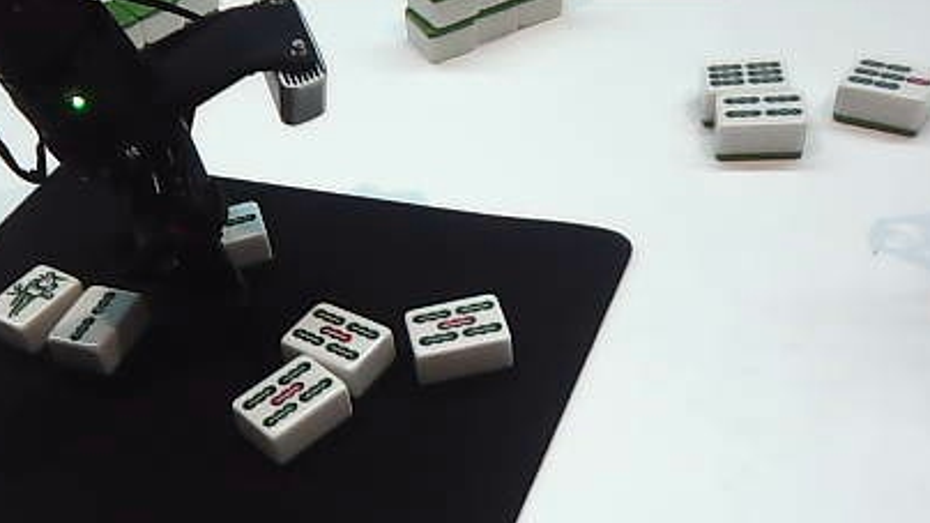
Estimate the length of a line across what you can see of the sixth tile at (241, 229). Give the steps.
Real span ≈ 3.4 cm
Endpoints: (235, 207), (253, 266)
Span in the image = √((253 - 235)² + (266 - 207)²) = 62 px
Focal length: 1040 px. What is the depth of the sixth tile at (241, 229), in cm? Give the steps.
Distance = focal length · real span / span in the image = 1040 · 3.4 / 62 = 57.0 cm
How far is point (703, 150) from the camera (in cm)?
57.8
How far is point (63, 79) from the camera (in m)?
0.438
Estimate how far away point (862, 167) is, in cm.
54.4
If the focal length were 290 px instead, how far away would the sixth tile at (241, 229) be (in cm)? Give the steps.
Distance = focal length · real span / span in the image = 290 · 3.4 / 62 = 15.9 cm
